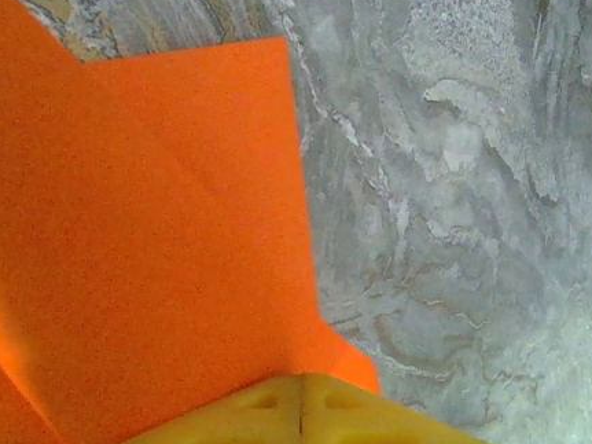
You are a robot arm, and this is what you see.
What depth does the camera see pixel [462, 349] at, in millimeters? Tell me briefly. Pixel [462, 349] appears at a camera distance of 177 mm.
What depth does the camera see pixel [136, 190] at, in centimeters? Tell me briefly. Pixel [136, 190] has a depth from the camera of 6.9 cm.
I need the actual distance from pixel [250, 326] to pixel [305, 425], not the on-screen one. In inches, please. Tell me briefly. Pixel [250, 326] and pixel [305, 425] sit about 0.7 in from each other.
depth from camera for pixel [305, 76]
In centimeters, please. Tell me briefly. In this image, the depth of pixel [305, 76] is roughly 10.9 cm.
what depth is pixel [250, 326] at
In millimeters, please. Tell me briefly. The distance between the lens and pixel [250, 326] is 83 mm.
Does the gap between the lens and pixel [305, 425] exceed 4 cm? Yes.
